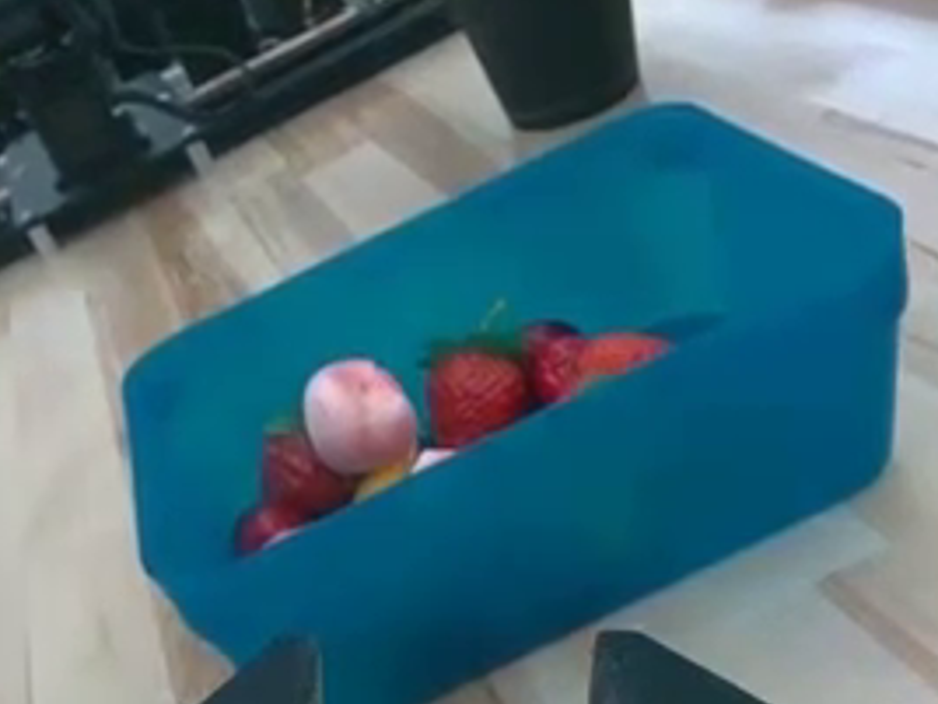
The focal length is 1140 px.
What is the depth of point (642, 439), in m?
0.251
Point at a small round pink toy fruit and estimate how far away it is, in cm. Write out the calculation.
Position in the image: (358, 415)
Edge pixels: (360, 362), (360, 471)
Size in pixels = 471 - 362 = 109 px
Actual size ~ 3.0 cm
Depth = focal length * actual size / size in pixels = 1140 * 3.0 / 109 = 31.4 cm
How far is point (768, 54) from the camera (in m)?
0.505
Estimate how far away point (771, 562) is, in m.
0.276
